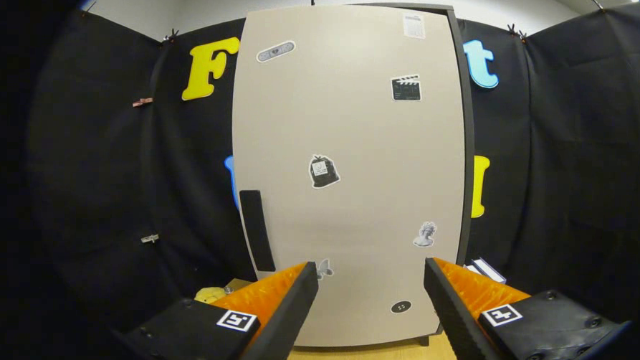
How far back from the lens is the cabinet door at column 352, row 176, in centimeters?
29 centimeters

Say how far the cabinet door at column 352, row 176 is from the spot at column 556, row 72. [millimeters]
1099 millimeters

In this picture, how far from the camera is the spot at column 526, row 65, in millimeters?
662 millimeters

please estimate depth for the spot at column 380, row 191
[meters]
0.30 meters

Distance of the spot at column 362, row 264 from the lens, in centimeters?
31 centimeters

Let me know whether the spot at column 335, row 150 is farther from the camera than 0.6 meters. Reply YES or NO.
NO

